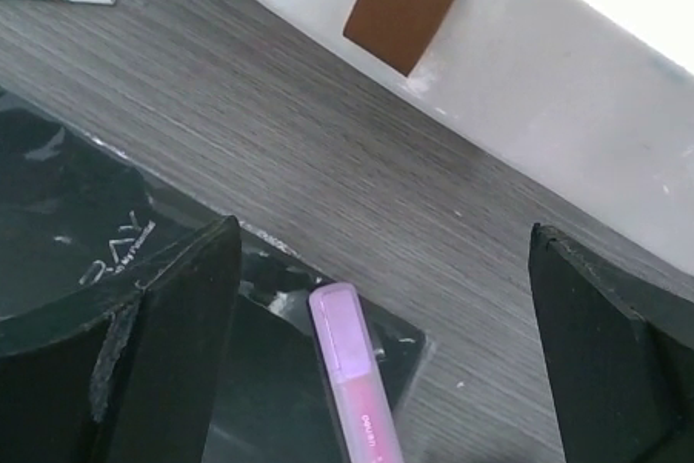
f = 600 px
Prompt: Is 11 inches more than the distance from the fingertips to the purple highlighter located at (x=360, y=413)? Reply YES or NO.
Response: YES

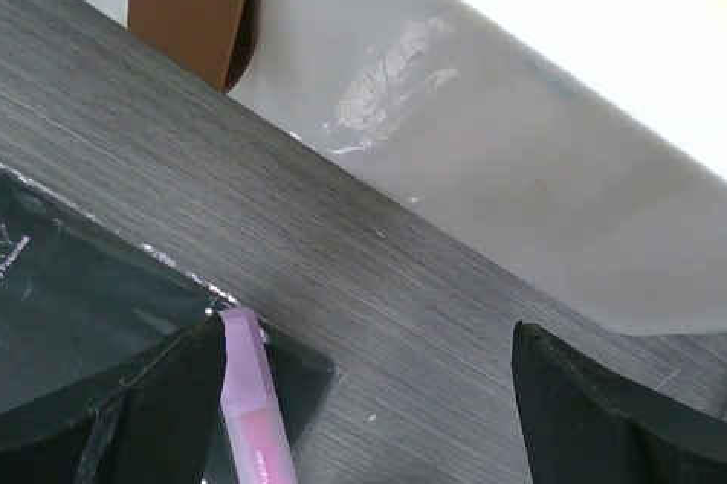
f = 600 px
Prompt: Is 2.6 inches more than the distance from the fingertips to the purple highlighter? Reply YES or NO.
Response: NO

